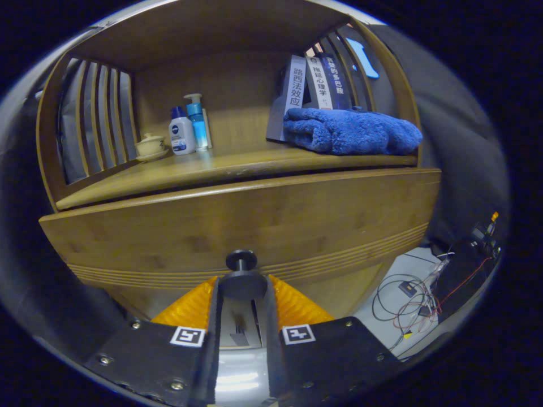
### Which is farther out, the spot at pixel (378, 302) or the taller blue pump bottle at pixel (197, 121)?
Of the spot at pixel (378, 302) and the taller blue pump bottle at pixel (197, 121), the one sitting further away is the spot at pixel (378, 302).

### Which is farther out, the blue towel at pixel (349, 131) or the small cream lidded cup at pixel (151, 145)?
Of the blue towel at pixel (349, 131) and the small cream lidded cup at pixel (151, 145), the one sitting further away is the small cream lidded cup.

### Which is farther out, the books at pixel (313, 85) or the table at pixel (216, 170)?
Of the books at pixel (313, 85) and the table at pixel (216, 170), the one sitting further away is the books.

